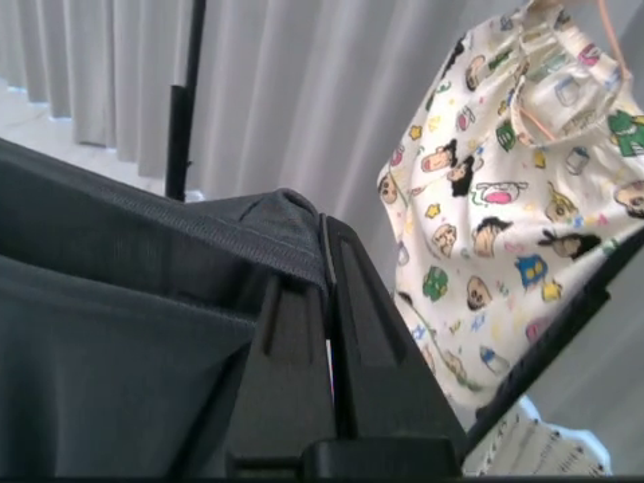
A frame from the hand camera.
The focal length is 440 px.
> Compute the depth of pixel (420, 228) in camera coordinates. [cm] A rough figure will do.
68 centimetres
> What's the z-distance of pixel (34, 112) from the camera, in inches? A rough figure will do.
79 inches
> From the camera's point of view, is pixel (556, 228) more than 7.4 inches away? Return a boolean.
true
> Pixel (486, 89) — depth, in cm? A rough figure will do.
59 centimetres
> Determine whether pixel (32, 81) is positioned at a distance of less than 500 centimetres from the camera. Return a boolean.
true
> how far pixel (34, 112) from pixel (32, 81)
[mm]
165 millimetres
